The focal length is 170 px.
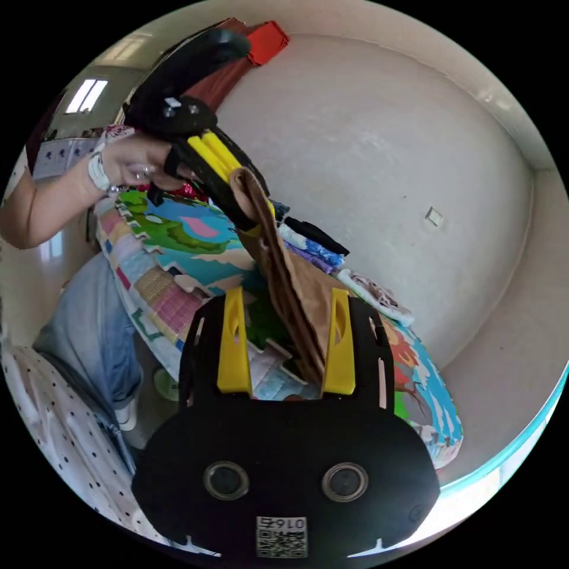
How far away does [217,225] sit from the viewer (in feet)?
2.046

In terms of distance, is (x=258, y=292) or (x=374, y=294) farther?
(x=374, y=294)

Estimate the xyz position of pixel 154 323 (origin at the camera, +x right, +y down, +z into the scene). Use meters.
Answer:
(-0.243, 0.062, 0.247)

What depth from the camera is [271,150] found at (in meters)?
1.063

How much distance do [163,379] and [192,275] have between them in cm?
60.9

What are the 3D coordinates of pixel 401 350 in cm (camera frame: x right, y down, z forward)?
(41.7, 22.0, 50.4)

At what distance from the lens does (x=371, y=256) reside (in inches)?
44.63

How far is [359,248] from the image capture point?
1.139m

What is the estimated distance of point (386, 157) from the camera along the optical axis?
33.72 inches

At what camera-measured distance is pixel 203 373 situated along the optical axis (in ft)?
0.205

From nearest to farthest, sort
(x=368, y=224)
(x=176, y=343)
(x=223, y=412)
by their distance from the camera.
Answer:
(x=223, y=412) < (x=176, y=343) < (x=368, y=224)

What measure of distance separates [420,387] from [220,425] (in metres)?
0.563

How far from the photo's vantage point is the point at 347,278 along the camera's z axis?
2.837ft

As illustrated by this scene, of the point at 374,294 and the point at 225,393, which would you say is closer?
the point at 225,393

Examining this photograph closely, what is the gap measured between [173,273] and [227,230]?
417mm

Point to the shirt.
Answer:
(296,296)

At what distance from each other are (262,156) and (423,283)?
1.639 metres

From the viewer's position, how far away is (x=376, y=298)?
0.820 metres
